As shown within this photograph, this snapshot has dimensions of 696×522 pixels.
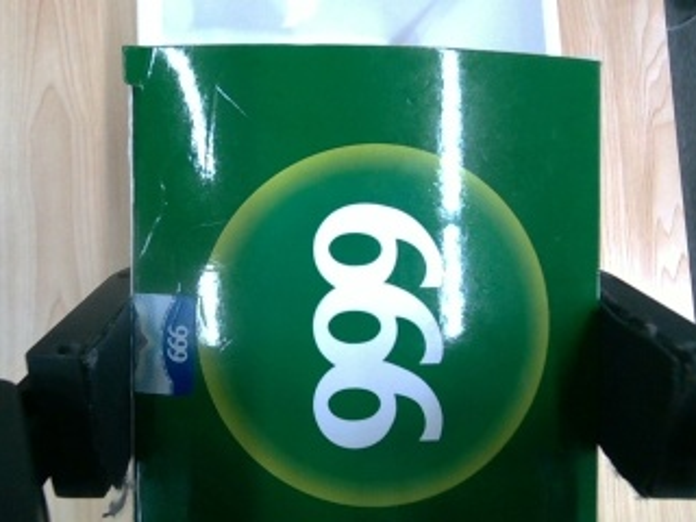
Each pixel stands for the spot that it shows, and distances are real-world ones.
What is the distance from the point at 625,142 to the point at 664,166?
41 mm

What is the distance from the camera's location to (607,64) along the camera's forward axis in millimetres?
390

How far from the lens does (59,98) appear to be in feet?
0.888

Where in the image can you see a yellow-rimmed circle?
[366, 316]

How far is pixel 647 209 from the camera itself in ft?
1.287

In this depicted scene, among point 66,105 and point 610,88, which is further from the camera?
point 610,88

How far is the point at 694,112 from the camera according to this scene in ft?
4.147

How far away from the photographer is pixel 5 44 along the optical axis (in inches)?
10.38

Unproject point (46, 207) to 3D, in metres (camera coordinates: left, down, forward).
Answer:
(0.177, -0.031, 0.265)

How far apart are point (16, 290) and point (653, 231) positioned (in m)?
0.456

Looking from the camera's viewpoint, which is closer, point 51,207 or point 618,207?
point 51,207

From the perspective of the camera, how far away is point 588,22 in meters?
0.387

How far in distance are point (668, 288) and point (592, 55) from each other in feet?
0.641

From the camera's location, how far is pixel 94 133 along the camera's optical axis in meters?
0.275

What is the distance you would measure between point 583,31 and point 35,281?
434 millimetres

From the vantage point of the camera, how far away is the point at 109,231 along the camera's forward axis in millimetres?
275

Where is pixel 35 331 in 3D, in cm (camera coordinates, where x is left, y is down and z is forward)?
(18.0, 4.1, 26.0)
